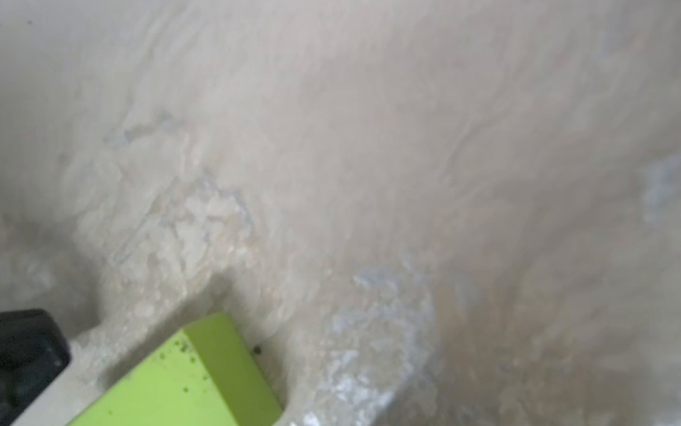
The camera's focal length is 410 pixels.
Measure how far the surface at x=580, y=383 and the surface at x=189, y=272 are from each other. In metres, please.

about 0.097 m

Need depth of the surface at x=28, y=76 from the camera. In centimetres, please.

about 13.4 cm

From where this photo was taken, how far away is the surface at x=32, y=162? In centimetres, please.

about 13.6 cm

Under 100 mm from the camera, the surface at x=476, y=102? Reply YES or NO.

YES

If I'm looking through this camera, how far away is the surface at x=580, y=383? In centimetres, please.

about 7.5 cm

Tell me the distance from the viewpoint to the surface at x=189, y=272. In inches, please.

about 4.5 in

